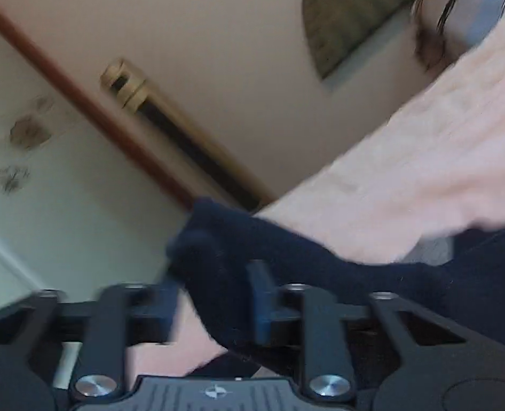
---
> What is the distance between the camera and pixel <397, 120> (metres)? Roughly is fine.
Pixel <397, 120> sits about 0.5 metres away.
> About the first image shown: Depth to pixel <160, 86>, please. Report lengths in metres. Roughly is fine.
The camera is 1.4 metres from pixel <160, 86>.
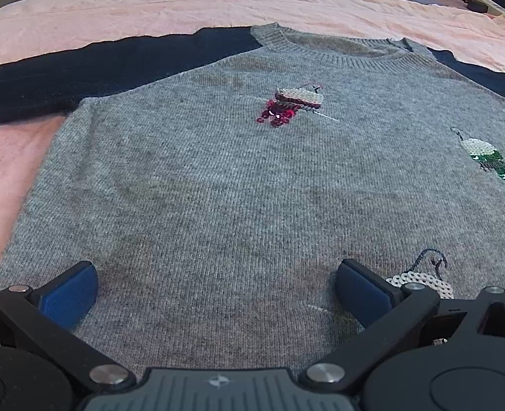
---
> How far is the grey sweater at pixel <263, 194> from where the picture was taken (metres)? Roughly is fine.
Around 0.2 metres.
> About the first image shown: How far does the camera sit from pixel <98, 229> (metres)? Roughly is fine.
Maybe 1.3 metres.
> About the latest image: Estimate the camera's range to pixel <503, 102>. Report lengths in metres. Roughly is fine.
Roughly 0.3 metres from the viewpoint.
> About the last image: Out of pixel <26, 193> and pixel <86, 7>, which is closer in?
Should be pixel <26, 193>.
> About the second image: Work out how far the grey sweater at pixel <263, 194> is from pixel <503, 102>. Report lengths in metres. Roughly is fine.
Straight line: 0.3 metres.
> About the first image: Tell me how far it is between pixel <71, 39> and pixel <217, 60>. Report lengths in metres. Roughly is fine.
About 0.6 metres, straight-line.
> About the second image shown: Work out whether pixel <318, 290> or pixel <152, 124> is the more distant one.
Pixel <152, 124> is further.
